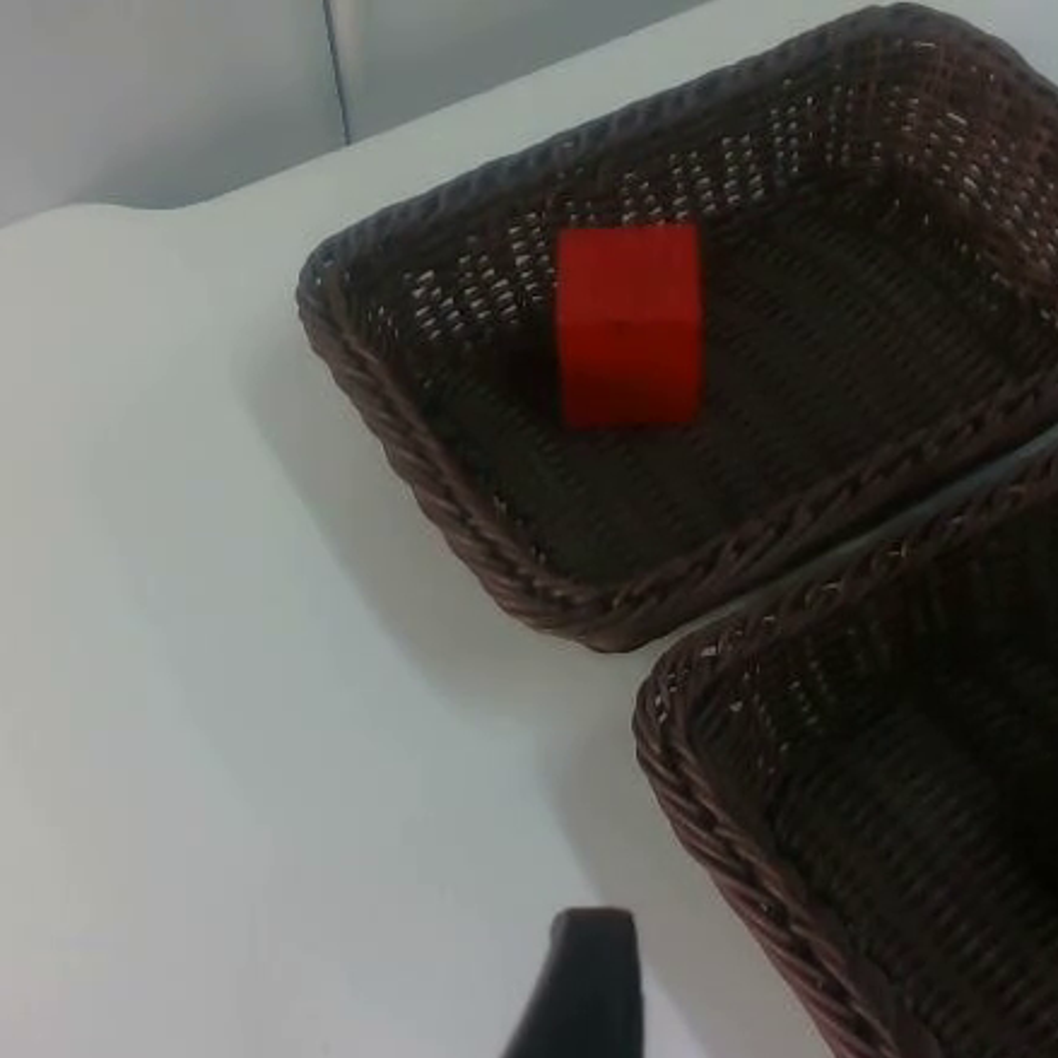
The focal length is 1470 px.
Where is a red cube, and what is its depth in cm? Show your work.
Pixel: (632, 292)
Endpoints: (624, 226), (635, 421)
Size in pixels = √((635 − 624)² + (421 − 226)²) = 195 px
True size ≈ 6.7 cm
Distance = focal length × true size / size in pixels = 1470 × 6.7 / 195 = 50.5 cm
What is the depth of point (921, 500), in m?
0.473
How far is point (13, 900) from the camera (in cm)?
46.1
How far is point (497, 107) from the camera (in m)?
0.655
